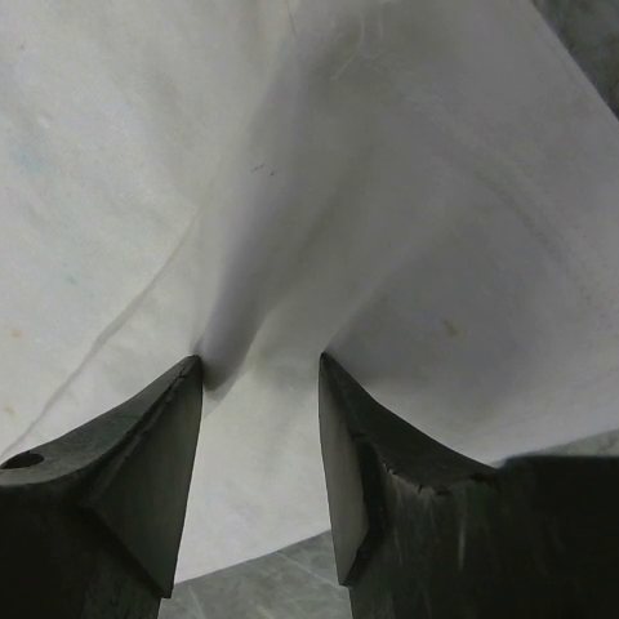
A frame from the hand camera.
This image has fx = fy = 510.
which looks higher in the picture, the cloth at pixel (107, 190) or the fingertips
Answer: The cloth at pixel (107, 190)
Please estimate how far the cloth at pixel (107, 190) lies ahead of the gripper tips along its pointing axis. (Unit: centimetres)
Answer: 2.5cm
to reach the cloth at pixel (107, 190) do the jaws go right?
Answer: No
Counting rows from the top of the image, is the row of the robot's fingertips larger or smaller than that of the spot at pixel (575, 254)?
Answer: Larger
